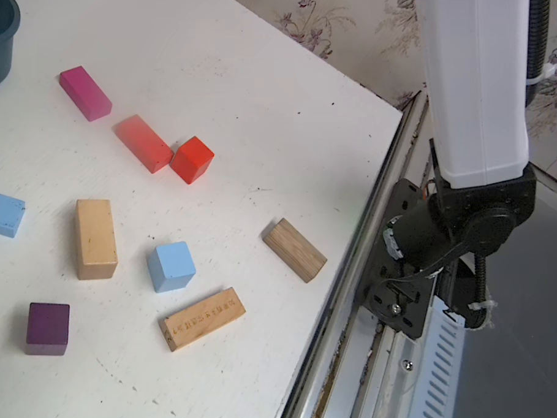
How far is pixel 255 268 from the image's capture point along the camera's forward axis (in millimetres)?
418

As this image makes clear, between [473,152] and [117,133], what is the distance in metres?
0.31

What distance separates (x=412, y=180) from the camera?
618 millimetres

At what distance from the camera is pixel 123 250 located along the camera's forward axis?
35.2cm

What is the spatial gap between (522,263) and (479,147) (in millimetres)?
330

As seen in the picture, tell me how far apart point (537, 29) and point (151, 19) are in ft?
1.40

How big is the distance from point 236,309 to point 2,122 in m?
0.28

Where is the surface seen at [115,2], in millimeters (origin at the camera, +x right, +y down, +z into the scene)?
(-219, -265, 530)

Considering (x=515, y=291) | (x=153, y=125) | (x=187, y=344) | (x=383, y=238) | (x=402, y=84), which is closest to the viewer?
(x=187, y=344)

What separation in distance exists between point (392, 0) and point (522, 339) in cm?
45.8

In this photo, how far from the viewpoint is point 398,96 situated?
775 mm

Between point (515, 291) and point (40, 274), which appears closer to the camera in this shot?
point (40, 274)

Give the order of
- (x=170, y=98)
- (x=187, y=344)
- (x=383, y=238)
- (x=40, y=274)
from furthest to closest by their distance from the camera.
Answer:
(x=383, y=238) → (x=170, y=98) → (x=187, y=344) → (x=40, y=274)

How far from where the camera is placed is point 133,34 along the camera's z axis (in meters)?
0.51

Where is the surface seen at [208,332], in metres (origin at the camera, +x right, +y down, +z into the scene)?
(-0.060, 0.098, 0.345)

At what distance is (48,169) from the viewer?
353 mm

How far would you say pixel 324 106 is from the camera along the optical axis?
61.9 centimetres

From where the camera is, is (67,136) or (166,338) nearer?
(166,338)

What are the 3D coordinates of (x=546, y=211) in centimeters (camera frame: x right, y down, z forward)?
(35.2, 0.5, 72.0)

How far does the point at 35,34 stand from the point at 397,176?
1.592 feet

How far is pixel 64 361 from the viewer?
0.918 feet

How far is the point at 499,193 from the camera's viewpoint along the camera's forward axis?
38.7 centimetres
